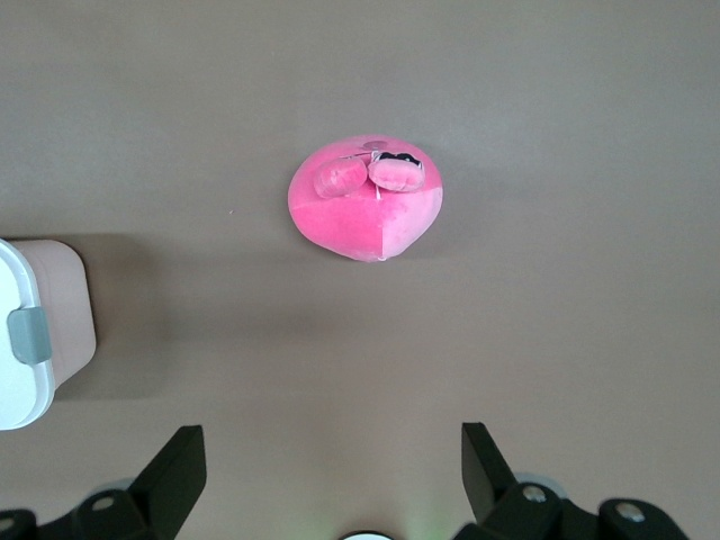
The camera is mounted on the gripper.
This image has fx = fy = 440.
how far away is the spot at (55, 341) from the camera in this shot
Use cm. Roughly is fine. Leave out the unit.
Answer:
53
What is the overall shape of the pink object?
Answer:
Rounded, roughly oval
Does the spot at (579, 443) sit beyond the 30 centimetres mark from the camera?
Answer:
yes
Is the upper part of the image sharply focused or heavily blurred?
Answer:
Reasonably sharp
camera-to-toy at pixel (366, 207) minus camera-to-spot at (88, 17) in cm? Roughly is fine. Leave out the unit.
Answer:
-10
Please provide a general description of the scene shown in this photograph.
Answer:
A pink plush toy rests on a plain greyish surface, and a pale container with a light-coloured lid is partly visible at the left edge. Two black gripper fingers extend into view from the bottom of the image. A small part of a round, white object with a dark rim is also visible at the bottom edge.
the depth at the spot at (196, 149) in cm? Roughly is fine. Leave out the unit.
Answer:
59
